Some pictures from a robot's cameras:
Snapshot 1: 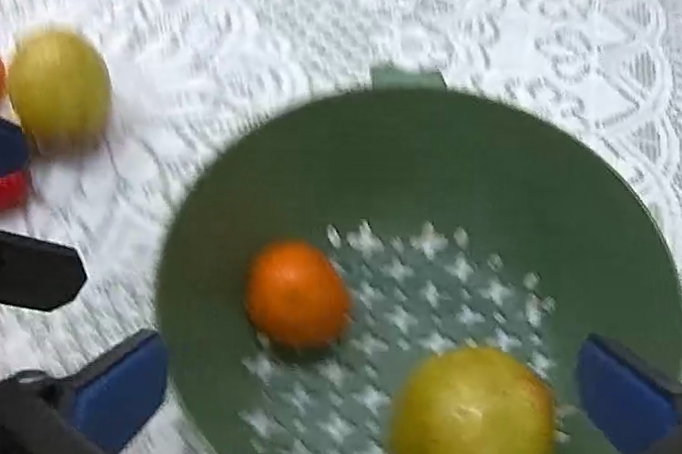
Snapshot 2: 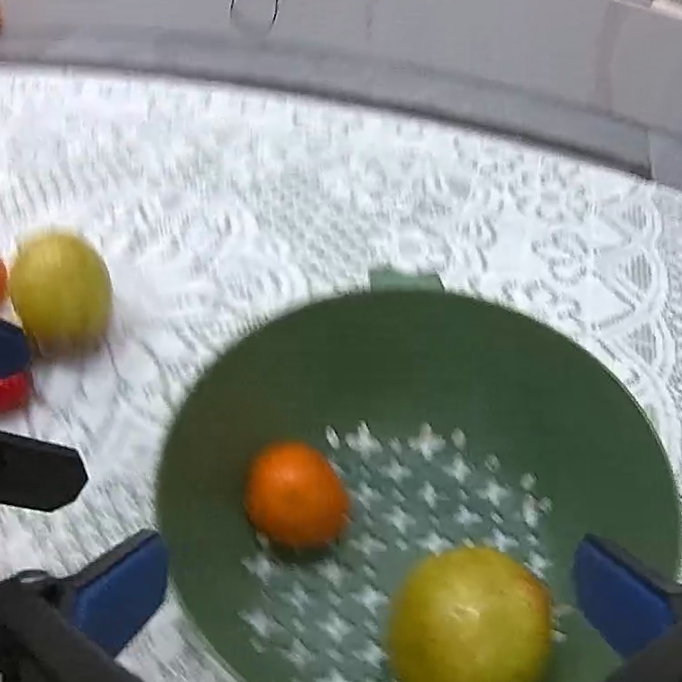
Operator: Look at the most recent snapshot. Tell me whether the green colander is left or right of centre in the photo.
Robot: right
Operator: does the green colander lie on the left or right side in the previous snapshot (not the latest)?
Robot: right
